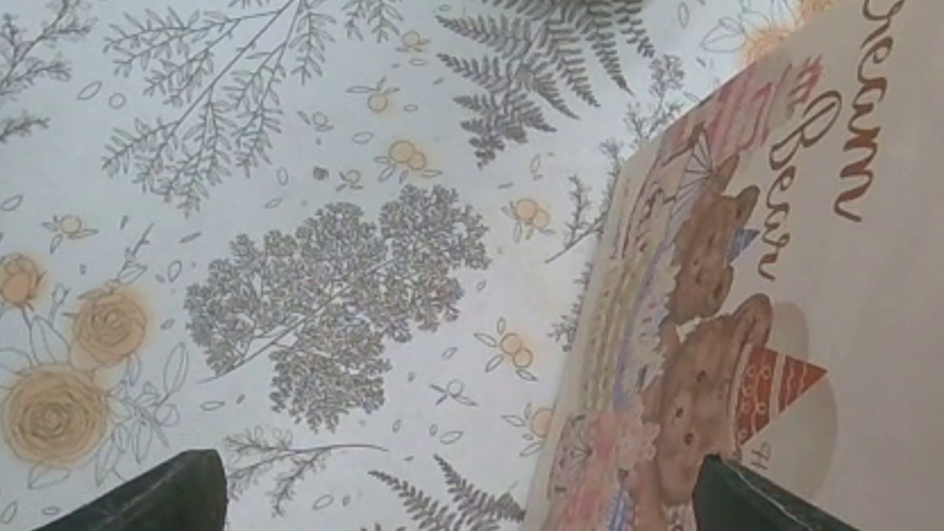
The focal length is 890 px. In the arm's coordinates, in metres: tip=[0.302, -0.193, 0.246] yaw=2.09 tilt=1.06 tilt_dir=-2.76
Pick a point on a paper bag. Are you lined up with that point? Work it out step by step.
Paper bag: pixel (865, 291)
Going straight down, the gripper lands at: (340, 498)
Error right in the picture ~ 0.091 m
Error up in the picture ~ 0.040 m
Picture right, in the arm's axes = (cos(yaw), sin(yaw)) = (cos(2.09), sin(2.09)) = (-0.496, 0.868)
Picture up, in the arm's axes = (-sin(yaw), cos(yaw)) = (-0.868, -0.496)
Move = error right * picture right + error up * picture up = 0.091 * (-0.496, 0.868) + 0.040 * (-0.868, -0.496) = (-0.080, 0.059) m
Target = tip + move = (0.302, -0.193) + (-0.080, 0.059) = (0.222, -0.134) m
Distance to move = sqrt((-0.080)**2 + 0.059**2) = 0.099 m
Lined up (within 0.02 m)? 0.099 >= 0.02, so no
